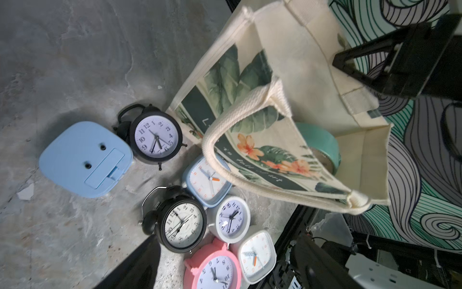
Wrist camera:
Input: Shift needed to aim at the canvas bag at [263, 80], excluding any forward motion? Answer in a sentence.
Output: Move the gripper 1.2 in right and 2.9 in up.
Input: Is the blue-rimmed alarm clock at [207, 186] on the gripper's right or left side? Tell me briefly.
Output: Left.
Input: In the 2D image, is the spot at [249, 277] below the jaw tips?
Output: Yes.
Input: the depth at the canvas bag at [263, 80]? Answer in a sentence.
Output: I'd estimate 5.3 in.
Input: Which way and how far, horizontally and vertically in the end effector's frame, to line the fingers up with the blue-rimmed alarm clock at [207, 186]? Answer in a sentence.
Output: In the gripper's own frame, pointing the fingers straight at the blue-rimmed alarm clock at [207, 186] calls for a shift of 1.6 in left and 5.0 in down.
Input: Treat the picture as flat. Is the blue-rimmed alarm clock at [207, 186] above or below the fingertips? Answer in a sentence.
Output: In the picture, the blue-rimmed alarm clock at [207, 186] is above the fingertips.
